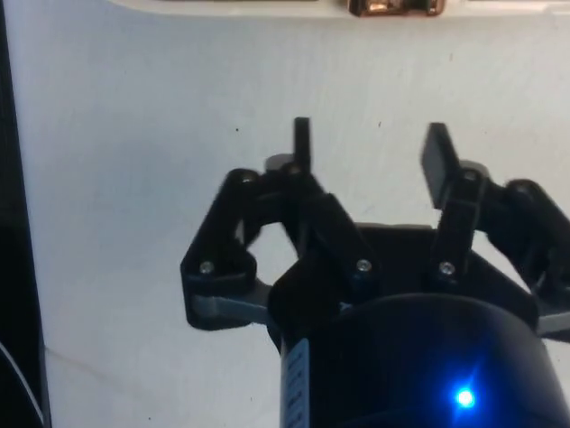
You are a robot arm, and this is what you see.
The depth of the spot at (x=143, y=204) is 512mm.
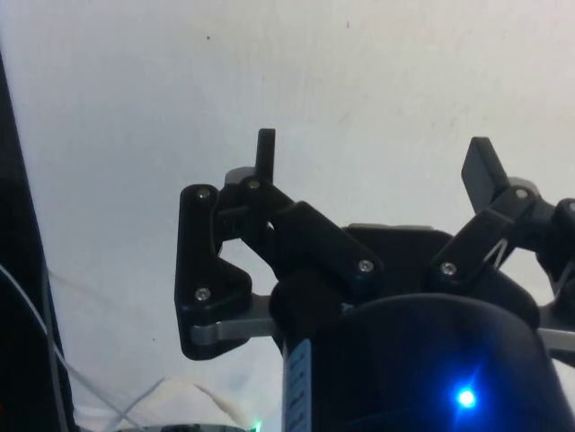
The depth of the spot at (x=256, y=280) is 635mm.
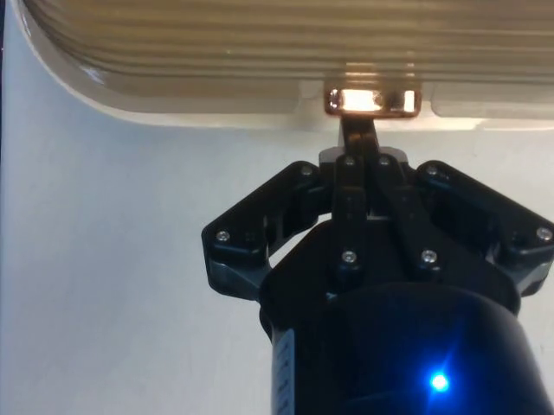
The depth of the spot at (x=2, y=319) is 527mm.
